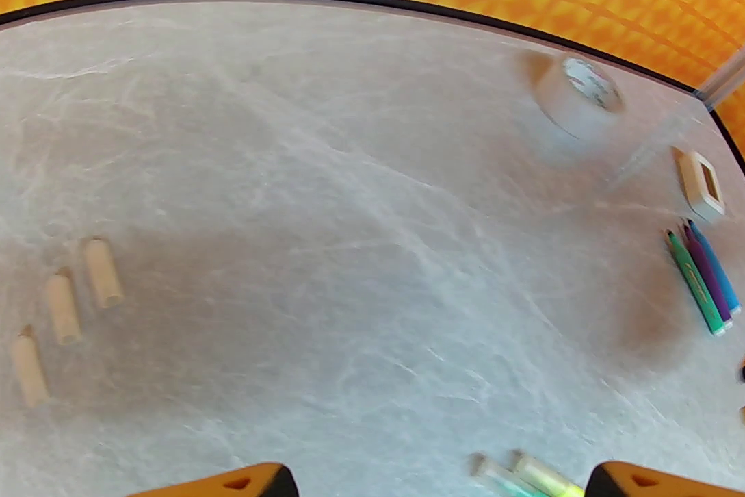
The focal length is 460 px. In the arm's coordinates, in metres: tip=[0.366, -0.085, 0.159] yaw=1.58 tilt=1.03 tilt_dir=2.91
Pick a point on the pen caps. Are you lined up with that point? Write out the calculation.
Pen caps: pixel (63, 306)
Where the gripper would land, going straight down: (302, 474)
Gap right in the image: about -0.148 m
Gap up in the image: about 0.066 m
Image right, in the arm's axes = (cos(yaw), sin(yaw)) = (cos(1.58), sin(1.58)) = (-0.009, 1.000)
Image up, in the arm's axes = (-sin(yaw), cos(yaw)) = (-1.000, -0.009)
Move = gap right * image right + gap up * image up = -0.148 * (-0.009, 1.000) + 0.066 * (-1.000, -0.009) = (-0.065, -0.149) m
New position = tip + move = (0.366, -0.085) + (-0.065, -0.149) = (0.301, -0.234) m
Length of the move = sqrt((-0.065)^2 + (-0.149)^2) = 0.163 m
Lined up (within 0.02 m)? 0.163 >= 0.02, so no
